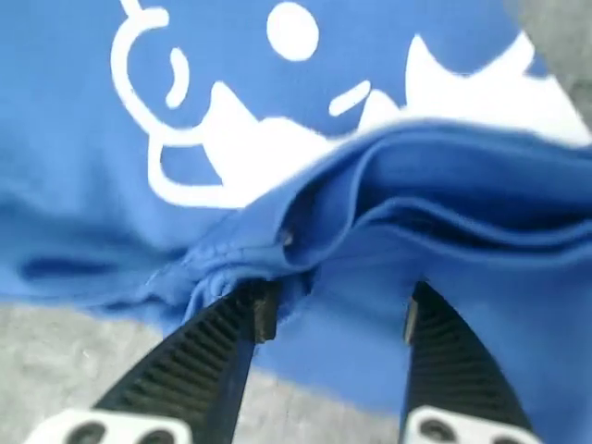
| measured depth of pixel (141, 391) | 8.3 cm |
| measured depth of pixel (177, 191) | 12.4 cm |
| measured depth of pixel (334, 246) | 12.0 cm |
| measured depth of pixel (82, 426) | 7.1 cm |
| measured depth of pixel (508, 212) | 11.6 cm |
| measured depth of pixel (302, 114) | 11.4 cm |
